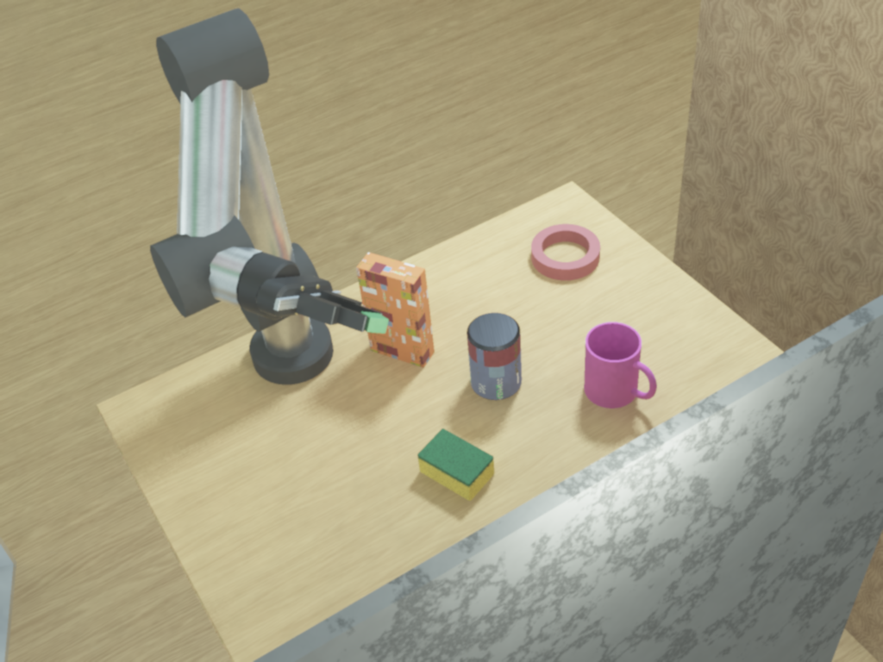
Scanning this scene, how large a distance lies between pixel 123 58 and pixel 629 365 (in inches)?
126.42

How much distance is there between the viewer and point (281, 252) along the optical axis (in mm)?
1447

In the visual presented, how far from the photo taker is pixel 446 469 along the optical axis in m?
1.403

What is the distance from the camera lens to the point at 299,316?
5.023 feet

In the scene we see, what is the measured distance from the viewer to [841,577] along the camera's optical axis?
5.184 feet

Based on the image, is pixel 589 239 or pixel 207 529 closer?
pixel 207 529

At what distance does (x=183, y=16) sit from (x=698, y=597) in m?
3.621

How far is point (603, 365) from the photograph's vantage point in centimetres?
144.7

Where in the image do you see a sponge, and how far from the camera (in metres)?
(456,464), 1.408 metres

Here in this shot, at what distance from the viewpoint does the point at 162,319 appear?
10.049ft

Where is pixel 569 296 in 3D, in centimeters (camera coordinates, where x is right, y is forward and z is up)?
(19.8, 166.6, 5.3)

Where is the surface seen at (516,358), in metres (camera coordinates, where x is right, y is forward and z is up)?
(0.103, 1.483, -0.037)

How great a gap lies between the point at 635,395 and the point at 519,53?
2.658 metres

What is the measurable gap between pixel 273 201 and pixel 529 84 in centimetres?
251.7

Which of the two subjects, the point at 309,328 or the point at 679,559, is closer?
the point at 679,559

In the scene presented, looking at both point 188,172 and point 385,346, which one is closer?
point 188,172

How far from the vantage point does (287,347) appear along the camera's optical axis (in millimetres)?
1556

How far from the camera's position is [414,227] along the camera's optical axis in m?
3.267

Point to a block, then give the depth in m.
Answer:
(375, 322), 1.182 m
